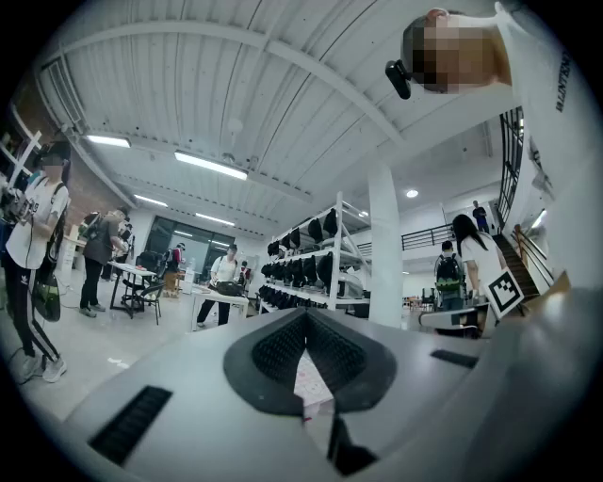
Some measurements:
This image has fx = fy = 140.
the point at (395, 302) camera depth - 1.07 m
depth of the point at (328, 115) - 1.37 m
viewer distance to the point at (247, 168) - 2.35 m
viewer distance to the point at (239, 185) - 2.89 m
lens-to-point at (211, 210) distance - 3.90 m
